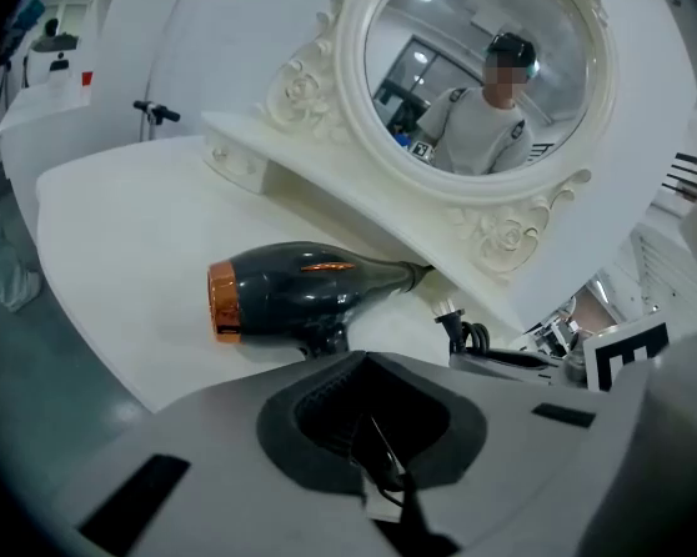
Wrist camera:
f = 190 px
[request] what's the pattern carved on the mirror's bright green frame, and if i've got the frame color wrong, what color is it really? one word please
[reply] white
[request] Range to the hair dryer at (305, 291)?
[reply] I'd estimate 0.135 m.
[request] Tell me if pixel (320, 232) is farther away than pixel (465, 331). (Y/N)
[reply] Y
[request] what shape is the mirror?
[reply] the mirror is round.
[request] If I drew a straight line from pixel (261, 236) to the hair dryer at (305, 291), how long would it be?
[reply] Around 0.170 m.
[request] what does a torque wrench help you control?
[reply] how tightly a bolt is turned
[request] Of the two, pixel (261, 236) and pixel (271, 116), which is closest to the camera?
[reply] Going with pixel (261, 236).
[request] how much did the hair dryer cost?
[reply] can't tell from the photo
